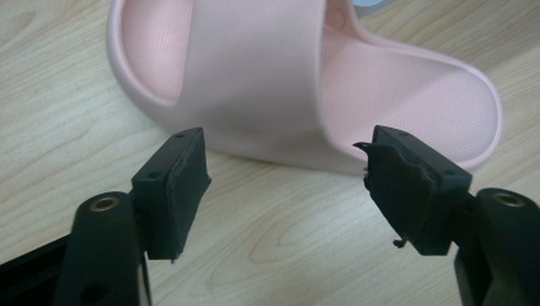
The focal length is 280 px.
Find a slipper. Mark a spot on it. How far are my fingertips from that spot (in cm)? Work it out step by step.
Where the fingertips would meet: at (282, 141), depth ≈ 10.8 cm
Slipper: at (233, 73), depth ≈ 13.7 cm
Forward = object depth - fingertip depth = 13.7 - 10.8 = 2.9 cm
Right of the fingertips ≈ -2.3 cm
Down from the fingertips ≈ -3.5 cm
Straight-line distance = √(forward² + right² + down²) = √(2.9² + (-2.3)² + (-3.5)²) = 5.1 cm
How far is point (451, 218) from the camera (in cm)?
7.4
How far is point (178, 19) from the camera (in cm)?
19.2
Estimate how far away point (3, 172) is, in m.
0.184
